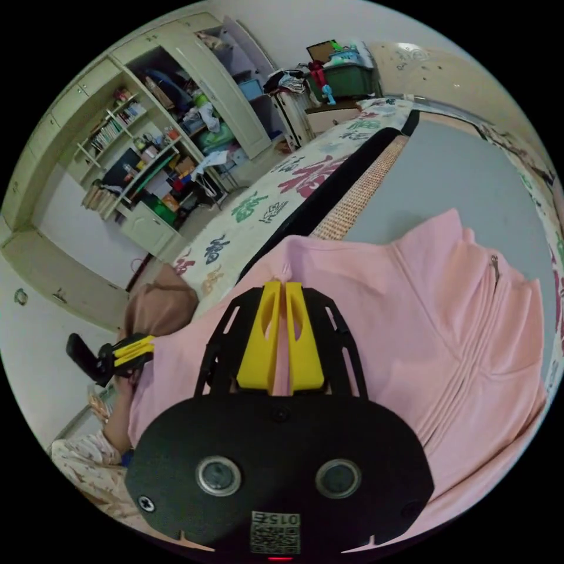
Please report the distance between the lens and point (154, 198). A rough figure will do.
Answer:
Approx. 161 centimetres
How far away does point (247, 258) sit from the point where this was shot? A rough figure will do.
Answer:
Approx. 34 centimetres
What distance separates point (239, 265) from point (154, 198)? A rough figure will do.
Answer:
Approx. 229 centimetres
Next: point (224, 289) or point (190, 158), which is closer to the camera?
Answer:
Point (224, 289)
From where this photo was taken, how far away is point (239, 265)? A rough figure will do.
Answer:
Approx. 33 centimetres
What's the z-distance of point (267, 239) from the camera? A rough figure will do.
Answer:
Approx. 33 centimetres
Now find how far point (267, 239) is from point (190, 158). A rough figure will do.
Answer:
Approx. 213 centimetres
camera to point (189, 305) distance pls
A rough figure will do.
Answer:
Approx. 32 centimetres
